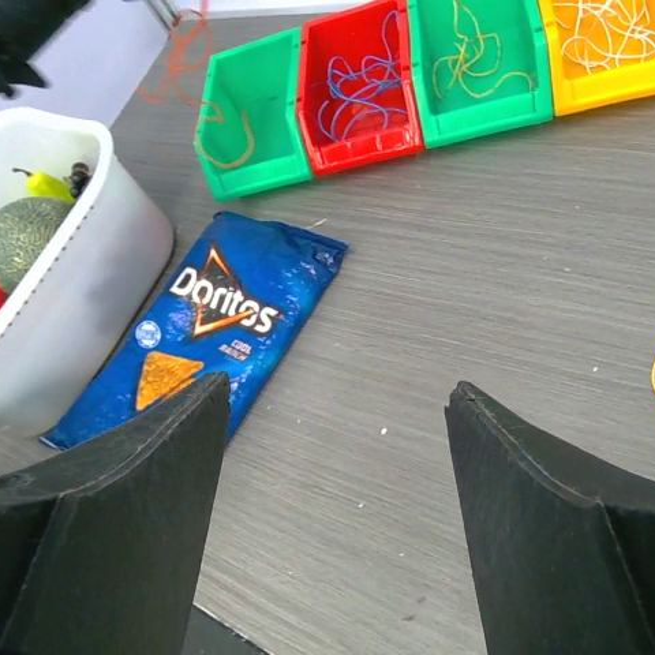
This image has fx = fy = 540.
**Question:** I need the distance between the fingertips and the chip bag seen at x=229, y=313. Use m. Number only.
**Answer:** 0.39

